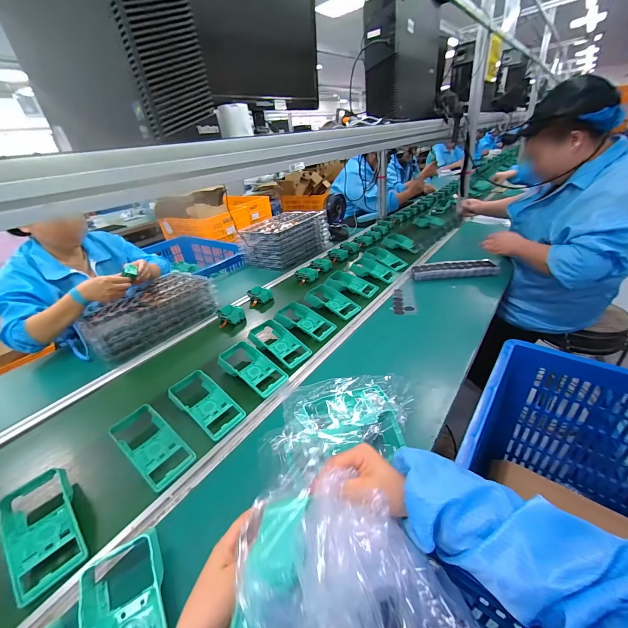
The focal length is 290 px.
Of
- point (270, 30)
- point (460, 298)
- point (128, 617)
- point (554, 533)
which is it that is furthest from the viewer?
point (460, 298)

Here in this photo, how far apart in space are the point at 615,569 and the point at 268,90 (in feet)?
3.495

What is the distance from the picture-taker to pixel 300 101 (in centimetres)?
81.3

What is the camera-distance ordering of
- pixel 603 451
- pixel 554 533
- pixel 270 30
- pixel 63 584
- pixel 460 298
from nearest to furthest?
1. pixel 554 533
2. pixel 63 584
3. pixel 603 451
4. pixel 270 30
5. pixel 460 298

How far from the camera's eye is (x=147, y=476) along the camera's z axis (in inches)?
20.00

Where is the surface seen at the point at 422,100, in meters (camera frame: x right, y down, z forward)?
(0.437, -0.863, 1.184)

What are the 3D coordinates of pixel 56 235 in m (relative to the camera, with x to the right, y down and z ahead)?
(-0.817, -0.249, 0.930)

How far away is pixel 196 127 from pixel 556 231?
1026 millimetres

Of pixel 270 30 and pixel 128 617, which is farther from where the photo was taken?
pixel 270 30

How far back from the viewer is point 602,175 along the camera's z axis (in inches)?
31.39

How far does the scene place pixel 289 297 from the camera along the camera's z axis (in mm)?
1215

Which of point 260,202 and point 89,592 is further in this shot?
point 260,202

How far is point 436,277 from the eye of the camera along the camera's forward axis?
1.034 metres

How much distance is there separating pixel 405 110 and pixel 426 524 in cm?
140.4

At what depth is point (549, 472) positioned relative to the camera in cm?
74.1

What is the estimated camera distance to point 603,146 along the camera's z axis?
83.9cm

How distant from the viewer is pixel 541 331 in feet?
3.898

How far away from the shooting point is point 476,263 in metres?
1.088

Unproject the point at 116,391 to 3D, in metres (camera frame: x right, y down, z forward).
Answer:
(-0.527, 0.207, 0.783)

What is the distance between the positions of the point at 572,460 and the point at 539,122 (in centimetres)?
103.6

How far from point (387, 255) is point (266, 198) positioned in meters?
1.854

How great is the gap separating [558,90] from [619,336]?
2.964ft

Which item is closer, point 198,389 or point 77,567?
point 77,567
